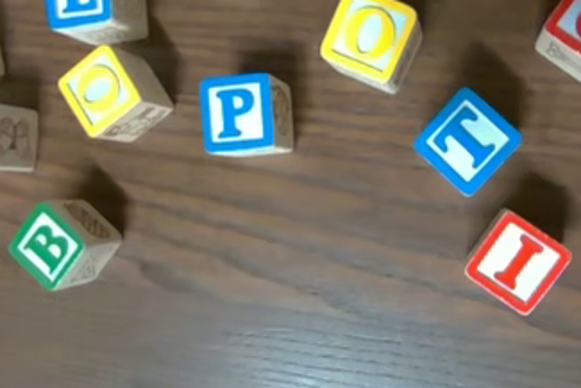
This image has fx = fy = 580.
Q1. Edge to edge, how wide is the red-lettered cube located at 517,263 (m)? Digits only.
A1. 0.032

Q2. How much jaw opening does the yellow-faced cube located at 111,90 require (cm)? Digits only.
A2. 3.7

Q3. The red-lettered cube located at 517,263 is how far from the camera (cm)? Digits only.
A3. 21.7

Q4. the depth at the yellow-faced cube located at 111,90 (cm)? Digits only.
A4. 24.3

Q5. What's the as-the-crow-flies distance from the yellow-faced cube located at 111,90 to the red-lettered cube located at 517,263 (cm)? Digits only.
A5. 18.0

